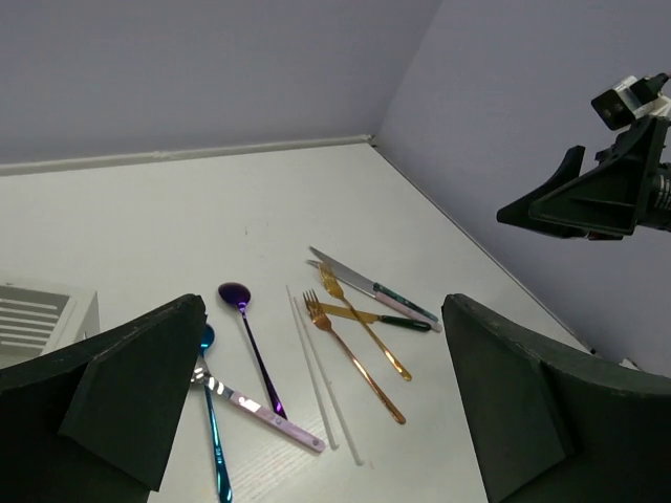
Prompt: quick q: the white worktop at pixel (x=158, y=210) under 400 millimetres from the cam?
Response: Nope.

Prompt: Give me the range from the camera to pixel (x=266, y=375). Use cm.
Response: 47.2 centimetres.

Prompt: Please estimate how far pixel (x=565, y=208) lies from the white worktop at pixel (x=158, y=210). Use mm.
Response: 523 millimetres.

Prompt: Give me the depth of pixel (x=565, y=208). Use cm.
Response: 34.9 centimetres.

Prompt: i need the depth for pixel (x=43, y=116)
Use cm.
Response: 55.9 centimetres.

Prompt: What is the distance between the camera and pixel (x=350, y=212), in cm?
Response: 77.0 centimetres.

